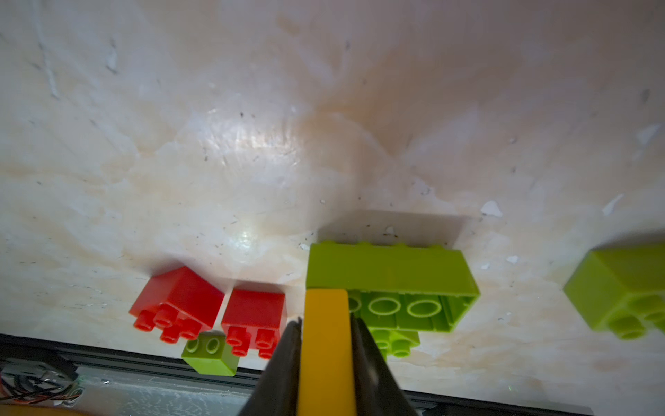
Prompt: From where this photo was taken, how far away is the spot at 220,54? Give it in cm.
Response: 6.2 cm

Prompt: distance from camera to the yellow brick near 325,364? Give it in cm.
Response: 6.9 cm

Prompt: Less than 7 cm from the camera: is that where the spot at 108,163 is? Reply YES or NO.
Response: NO

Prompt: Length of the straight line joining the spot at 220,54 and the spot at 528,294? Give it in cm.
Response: 17.0 cm

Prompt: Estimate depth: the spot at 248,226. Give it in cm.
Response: 10.3 cm

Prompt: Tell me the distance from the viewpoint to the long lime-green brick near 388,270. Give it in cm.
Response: 9.1 cm

